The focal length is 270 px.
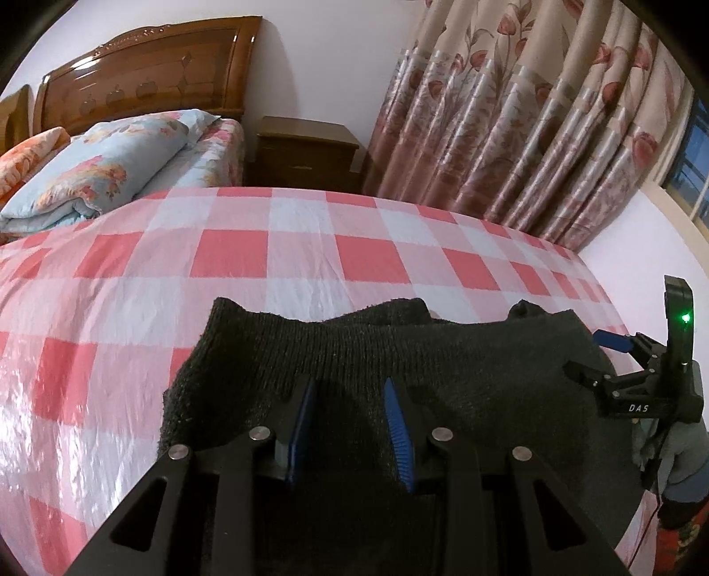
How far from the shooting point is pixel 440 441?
0.071 meters

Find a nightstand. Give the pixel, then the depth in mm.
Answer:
(306, 151), 1057 mm

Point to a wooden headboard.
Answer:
(146, 71)

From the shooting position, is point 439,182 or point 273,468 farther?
point 439,182

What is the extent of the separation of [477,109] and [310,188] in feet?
2.748

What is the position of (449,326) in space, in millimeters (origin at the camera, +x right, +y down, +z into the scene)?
(64, 12, 166)

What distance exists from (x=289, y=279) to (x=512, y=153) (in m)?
0.716

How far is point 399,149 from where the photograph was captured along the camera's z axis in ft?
3.418

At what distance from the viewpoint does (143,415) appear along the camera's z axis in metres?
0.105

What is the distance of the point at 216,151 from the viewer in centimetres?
74.3

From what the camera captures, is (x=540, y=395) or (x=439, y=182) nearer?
(x=540, y=395)

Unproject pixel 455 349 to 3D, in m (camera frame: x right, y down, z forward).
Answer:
(0.063, 0.025, 0.153)

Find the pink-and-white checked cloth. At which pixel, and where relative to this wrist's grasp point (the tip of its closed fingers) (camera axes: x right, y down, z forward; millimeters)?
(266, 248), offset (-65, -81, 72)

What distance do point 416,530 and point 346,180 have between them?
1.338 m

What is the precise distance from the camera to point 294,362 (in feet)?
0.410

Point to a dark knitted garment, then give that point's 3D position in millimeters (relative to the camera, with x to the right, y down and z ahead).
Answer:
(377, 350), at (14, 22, 139)

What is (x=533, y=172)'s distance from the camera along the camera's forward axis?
47.7cm

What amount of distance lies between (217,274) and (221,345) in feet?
0.268

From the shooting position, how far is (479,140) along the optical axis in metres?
0.641

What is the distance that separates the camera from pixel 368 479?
0.097 meters
